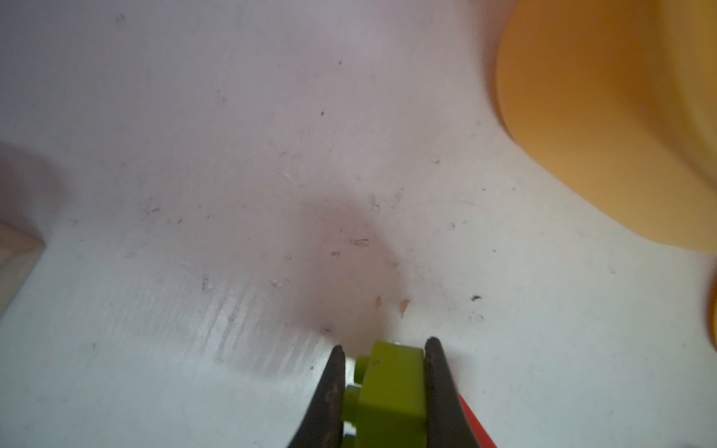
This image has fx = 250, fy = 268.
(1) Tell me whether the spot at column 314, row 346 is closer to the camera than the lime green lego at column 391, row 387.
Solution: no
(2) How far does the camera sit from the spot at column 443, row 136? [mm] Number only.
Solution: 107
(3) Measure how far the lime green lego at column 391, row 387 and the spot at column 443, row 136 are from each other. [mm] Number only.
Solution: 90
